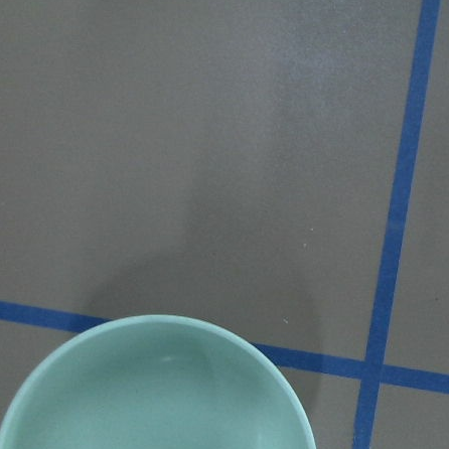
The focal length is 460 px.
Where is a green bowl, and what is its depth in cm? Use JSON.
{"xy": [144, 396], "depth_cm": 23.8}
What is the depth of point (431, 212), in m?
0.252
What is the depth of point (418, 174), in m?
0.253
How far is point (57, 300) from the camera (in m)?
0.250
